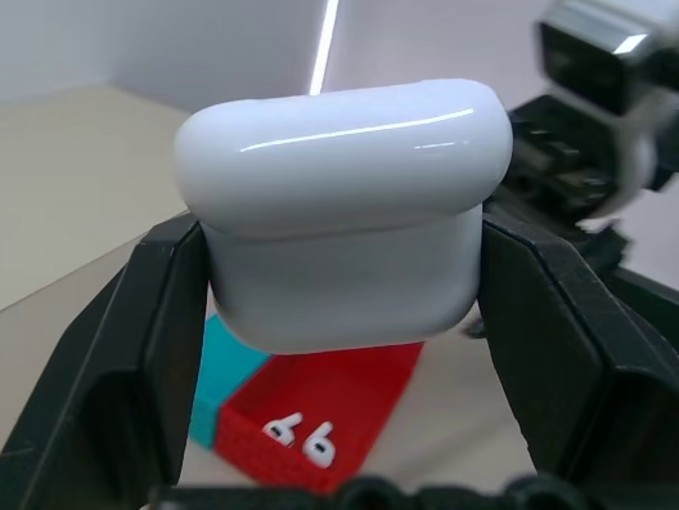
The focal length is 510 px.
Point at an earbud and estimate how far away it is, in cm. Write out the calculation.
Pixel: (318, 448)
Edge pixels: (312, 433), (335, 456)
Apparent size = sqrt((335 - 312)^2 + (456 - 433)^2) = 33 px
Real size ≈ 1.6 cm
Distance = focal length * real size / apparent size = 510 * 1.6 / 33 = 24.7 cm
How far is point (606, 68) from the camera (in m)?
0.17
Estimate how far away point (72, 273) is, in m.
0.40
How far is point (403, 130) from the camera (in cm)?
7.6
